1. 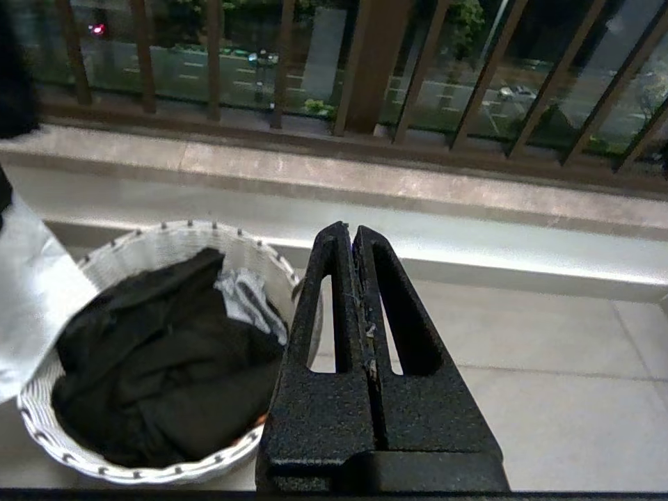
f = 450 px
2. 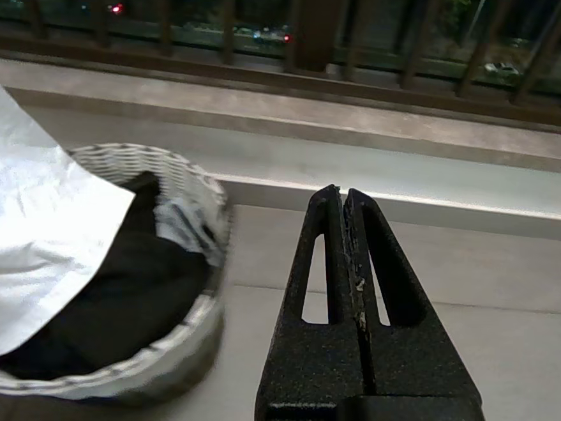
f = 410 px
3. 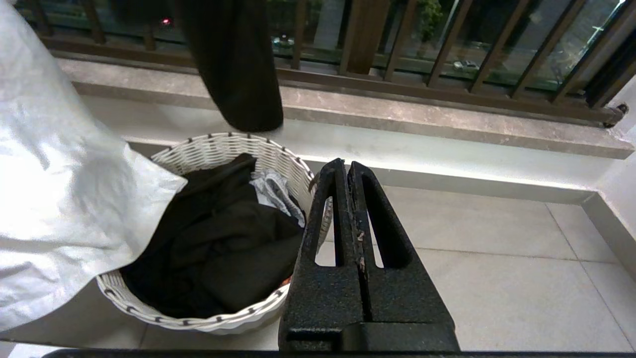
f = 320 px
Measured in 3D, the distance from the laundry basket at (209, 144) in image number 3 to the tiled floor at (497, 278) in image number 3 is 0.853 meters.
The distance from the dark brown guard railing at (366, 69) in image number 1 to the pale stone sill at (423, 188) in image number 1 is 0.269 meters.
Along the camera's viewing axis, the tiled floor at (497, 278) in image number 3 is 0.911 meters out.
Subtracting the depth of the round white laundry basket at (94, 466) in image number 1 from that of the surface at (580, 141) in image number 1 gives 0.507 meters.
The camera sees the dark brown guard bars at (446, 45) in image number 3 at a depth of 0.821 meters.
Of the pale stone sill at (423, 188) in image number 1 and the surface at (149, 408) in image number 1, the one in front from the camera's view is the surface at (149, 408) in image number 1.
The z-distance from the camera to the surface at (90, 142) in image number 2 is 0.984 meters.
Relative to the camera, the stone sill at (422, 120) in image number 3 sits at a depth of 0.900 meters.
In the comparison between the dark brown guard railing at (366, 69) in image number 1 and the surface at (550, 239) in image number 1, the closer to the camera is the dark brown guard railing at (366, 69) in image number 1.
